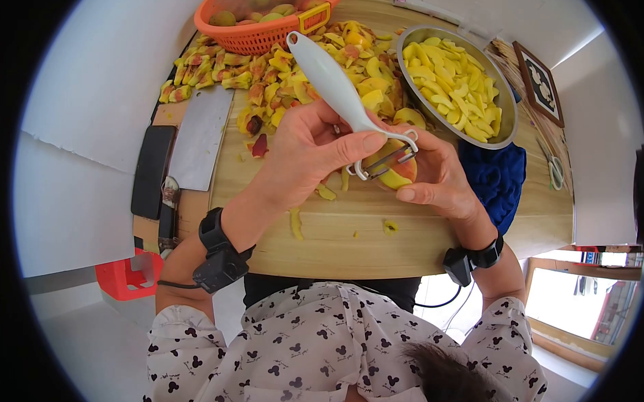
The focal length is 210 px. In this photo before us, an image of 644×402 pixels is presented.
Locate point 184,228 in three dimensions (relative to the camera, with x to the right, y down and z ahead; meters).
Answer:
(-0.214, 0.043, 0.274)

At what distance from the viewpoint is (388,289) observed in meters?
0.440

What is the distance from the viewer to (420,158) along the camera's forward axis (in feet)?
0.715

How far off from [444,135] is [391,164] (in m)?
0.198

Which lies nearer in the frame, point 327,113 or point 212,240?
point 327,113

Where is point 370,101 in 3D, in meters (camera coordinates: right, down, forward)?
(0.062, -0.128, 0.241)

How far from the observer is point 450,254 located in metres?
0.250

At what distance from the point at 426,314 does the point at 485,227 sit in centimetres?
109.9

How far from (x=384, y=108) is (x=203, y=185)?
0.278 metres

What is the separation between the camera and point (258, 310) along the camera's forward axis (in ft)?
1.297

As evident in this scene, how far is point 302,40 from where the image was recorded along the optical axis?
0.440 feet

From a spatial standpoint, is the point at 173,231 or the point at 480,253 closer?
the point at 480,253

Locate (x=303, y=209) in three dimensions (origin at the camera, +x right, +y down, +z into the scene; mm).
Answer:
(-25, 11, 283)

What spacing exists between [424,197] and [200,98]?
1.227 ft

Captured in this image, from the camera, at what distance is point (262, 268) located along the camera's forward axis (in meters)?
0.275

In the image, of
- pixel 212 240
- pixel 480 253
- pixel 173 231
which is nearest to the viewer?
pixel 212 240

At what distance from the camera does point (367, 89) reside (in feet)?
0.804

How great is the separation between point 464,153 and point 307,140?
27.0 cm

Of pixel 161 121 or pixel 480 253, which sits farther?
pixel 161 121

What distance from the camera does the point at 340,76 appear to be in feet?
0.463

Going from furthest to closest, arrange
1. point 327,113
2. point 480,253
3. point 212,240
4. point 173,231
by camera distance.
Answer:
point 173,231
point 480,253
point 212,240
point 327,113

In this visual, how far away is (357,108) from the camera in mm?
148

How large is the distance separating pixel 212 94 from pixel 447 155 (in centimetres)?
36.4
